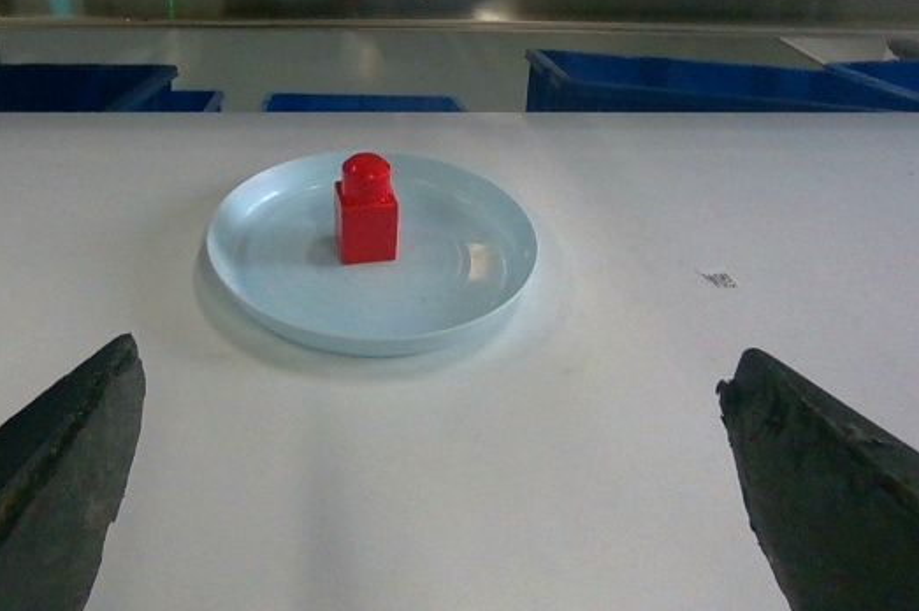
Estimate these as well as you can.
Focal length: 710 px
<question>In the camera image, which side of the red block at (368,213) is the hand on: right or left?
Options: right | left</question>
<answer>right</answer>
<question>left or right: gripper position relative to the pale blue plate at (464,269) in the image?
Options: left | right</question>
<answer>left</answer>
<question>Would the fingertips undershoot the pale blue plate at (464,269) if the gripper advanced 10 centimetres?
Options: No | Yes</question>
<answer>Yes</answer>
